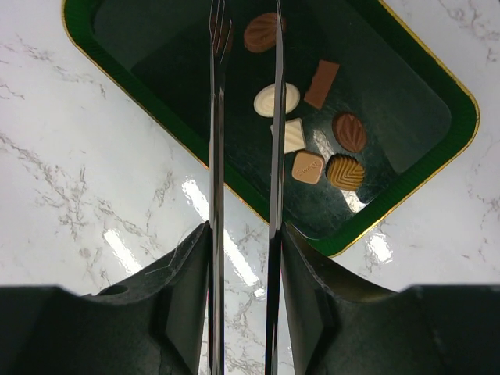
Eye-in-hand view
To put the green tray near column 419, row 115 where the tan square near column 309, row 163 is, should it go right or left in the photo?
left

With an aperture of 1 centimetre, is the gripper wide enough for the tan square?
no

